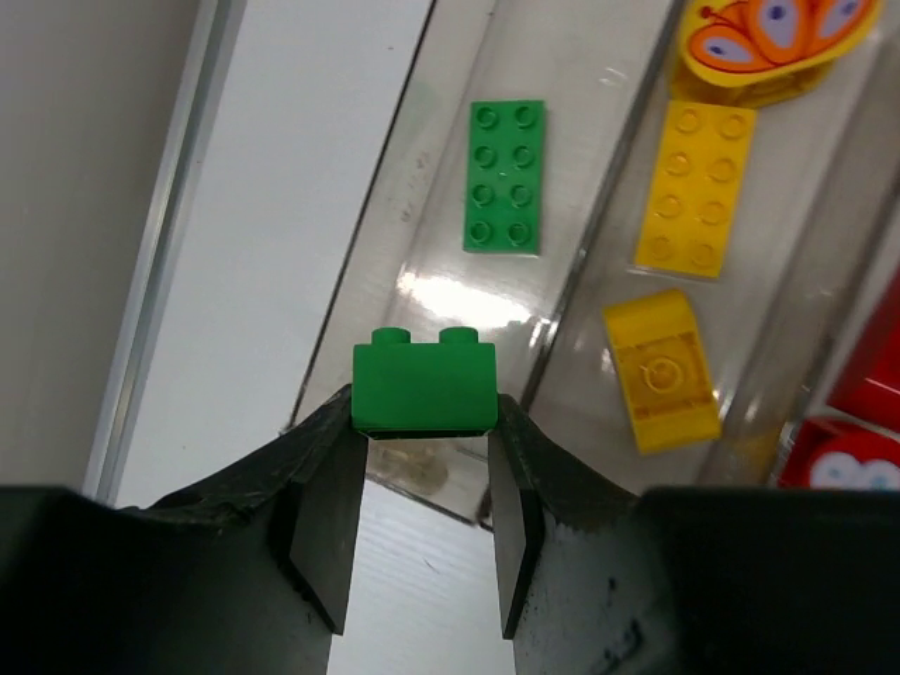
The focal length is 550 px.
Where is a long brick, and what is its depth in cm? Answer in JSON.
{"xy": [695, 187], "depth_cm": 20.8}
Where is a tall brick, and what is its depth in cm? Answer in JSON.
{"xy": [425, 387], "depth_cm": 12.1}
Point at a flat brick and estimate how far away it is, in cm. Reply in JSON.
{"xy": [505, 176], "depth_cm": 23.3}
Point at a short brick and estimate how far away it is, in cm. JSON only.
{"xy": [661, 370], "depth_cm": 21.3}
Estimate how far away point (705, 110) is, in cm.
20.6
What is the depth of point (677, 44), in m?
0.200
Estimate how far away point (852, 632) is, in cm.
2.9
